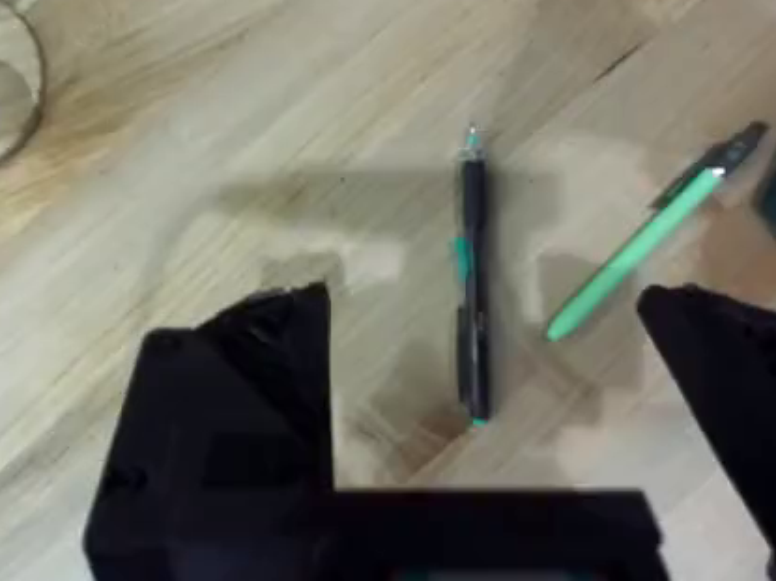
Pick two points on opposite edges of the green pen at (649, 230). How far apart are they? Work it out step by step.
Actual span ≈ 14.7 cm
Opposite edges: (546, 334), (757, 122)
Span in the image = √((757 − 546)² + (334 − 122)²) = 299 px
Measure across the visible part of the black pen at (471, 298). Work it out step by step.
Actual span ≈ 14.6 cm
Opposite edges: (469, 129), (474, 423)
Span in the image = √((474 − 469)² + (423 − 129)²) = 294 px
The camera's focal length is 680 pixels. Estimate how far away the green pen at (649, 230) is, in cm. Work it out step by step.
Depth = focal length × actual span / span in the image = 680 × 14.7 / 299 = 33.4 cm
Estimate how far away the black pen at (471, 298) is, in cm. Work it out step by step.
Depth = focal length × actual span / span in the image = 680 × 14.6 / 294 = 33.8 cm
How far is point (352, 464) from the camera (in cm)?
34.2
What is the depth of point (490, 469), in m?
0.34
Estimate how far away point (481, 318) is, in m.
0.34
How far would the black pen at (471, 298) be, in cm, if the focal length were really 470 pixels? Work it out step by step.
Depth = focal length × actual span / span in the image = 470 × 14.6 / 294 = 23.3 cm
